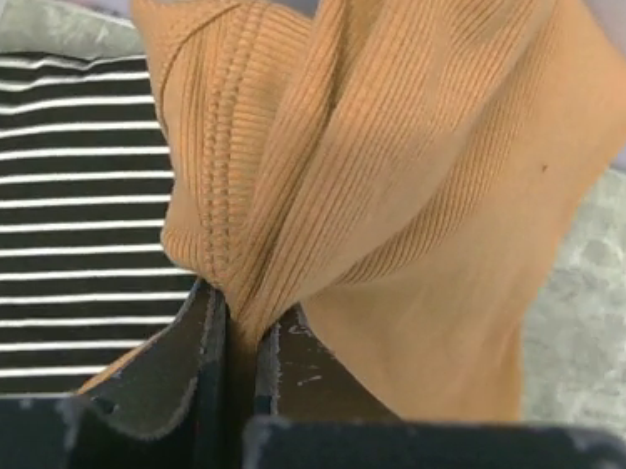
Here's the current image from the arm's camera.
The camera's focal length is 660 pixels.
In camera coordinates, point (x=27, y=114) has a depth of 10.1in.
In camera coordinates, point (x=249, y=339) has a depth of 4.1in.
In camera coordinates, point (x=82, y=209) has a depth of 10.1in.
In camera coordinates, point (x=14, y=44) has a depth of 11.6in.
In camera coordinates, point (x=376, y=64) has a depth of 4.7in.
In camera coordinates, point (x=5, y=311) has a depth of 10.0in.
